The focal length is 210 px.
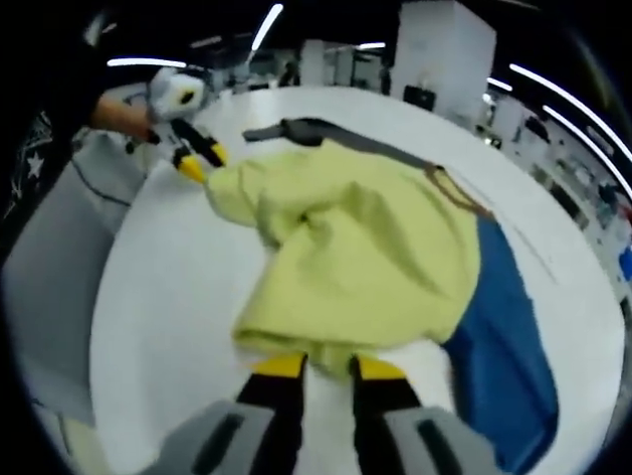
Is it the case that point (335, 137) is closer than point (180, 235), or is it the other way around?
point (180, 235)

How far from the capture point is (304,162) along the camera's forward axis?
0.292 metres

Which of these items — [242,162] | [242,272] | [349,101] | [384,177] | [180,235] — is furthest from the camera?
[349,101]

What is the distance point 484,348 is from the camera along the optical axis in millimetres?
104

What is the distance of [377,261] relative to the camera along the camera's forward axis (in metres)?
0.168

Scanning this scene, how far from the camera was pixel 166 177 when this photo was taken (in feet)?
0.964

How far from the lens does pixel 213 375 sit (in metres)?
0.101

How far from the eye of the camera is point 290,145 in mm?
353

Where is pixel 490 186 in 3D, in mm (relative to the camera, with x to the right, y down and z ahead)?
(352, -116, 312)

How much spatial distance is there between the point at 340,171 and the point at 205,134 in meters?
0.221

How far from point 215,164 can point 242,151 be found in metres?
0.075

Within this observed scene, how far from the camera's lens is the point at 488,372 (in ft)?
0.297

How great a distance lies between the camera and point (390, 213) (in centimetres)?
18.4

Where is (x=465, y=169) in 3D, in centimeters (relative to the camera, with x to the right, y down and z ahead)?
(31.3, -15.4, 35.0)

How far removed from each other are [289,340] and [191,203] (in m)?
0.207

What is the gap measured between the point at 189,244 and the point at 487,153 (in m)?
0.856

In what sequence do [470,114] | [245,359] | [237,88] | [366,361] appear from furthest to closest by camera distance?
[237,88] > [470,114] > [245,359] > [366,361]

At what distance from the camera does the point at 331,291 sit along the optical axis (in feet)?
0.471

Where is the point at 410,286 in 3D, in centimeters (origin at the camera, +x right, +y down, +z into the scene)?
(7.4, 3.7, 15.1)

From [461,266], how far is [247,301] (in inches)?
7.51

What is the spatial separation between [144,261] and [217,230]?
0.298 ft
